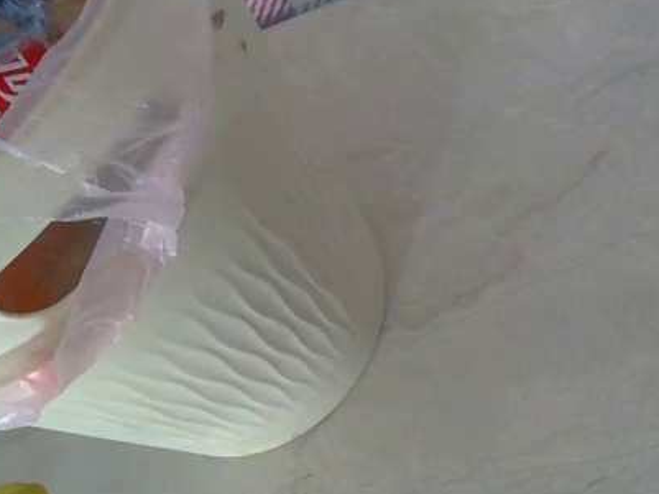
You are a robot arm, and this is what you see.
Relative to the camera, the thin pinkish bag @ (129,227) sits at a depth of 8.3 in.
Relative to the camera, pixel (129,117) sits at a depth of 7.6 in.
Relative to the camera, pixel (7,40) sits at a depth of 10.9 in.
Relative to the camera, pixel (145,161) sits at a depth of 7.9 in.
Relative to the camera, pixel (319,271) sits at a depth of 13.5 in.
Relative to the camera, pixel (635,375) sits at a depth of 14.4 in.
